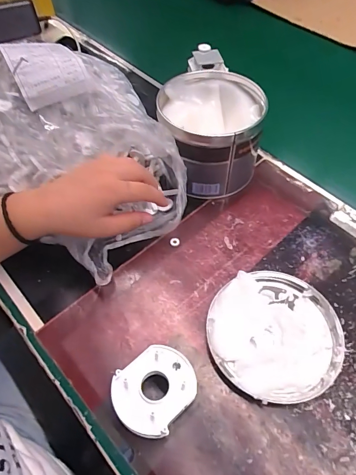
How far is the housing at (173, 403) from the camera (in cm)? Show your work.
Edges: (154, 344), (154, 439)
True span ≈ 8.3 cm
Apparent span = 439 - 344 = 95 px
Focal length ≈ 350 px
Depth = focal length * true span / apparent span = 350 * 8.3 / 95 = 30.6 cm
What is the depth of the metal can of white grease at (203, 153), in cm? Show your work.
Edges: (211, 69), (211, 199)
True span ≈ 16.6 cm
Apparent span = 199 - 69 = 130 px
Depth = focal length * true span / apparent span = 350 * 16.6 / 130 = 44.7 cm
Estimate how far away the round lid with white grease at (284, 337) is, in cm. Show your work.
Edges: (206, 337), (344, 337)
True span ≈ 13.6 cm
Apparent span = 344 - 206 = 138 px
Depth = focal length * true span / apparent span = 350 * 13.6 / 138 = 34.5 cm
